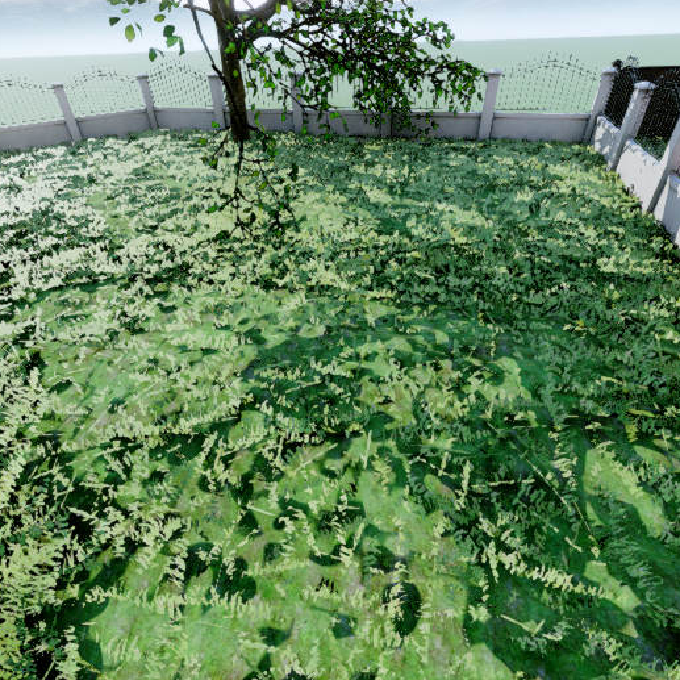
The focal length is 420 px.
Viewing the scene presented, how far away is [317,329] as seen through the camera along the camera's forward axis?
7259 mm

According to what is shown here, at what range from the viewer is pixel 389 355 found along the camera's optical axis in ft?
21.7

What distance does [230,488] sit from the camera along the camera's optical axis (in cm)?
481

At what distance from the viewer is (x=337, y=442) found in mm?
5377

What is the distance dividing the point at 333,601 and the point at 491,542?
167cm

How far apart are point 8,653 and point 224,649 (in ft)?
6.48

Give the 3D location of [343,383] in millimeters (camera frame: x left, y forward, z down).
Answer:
(-50, 6080, 630)

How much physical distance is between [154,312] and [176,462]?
3454mm

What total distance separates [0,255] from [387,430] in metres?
10.0

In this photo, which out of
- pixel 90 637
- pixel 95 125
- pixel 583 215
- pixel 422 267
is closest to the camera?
pixel 90 637

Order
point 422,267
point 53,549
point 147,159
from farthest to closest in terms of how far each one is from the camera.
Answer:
point 147,159
point 422,267
point 53,549

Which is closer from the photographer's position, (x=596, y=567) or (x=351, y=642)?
(x=351, y=642)

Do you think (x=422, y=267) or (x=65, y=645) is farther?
(x=422, y=267)

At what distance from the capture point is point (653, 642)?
3710mm

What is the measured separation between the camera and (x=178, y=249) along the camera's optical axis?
961cm

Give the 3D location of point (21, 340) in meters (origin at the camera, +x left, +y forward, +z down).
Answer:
(5.60, 7.23, 0.00)

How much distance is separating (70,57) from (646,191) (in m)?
91.5

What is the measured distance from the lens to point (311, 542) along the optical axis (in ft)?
14.1

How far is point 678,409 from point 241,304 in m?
6.82

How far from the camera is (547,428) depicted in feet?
18.0

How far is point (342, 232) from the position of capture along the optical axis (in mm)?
10397

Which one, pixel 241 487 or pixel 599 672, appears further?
pixel 241 487

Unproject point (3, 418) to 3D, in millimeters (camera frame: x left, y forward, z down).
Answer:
(4673, 5682, 1096)
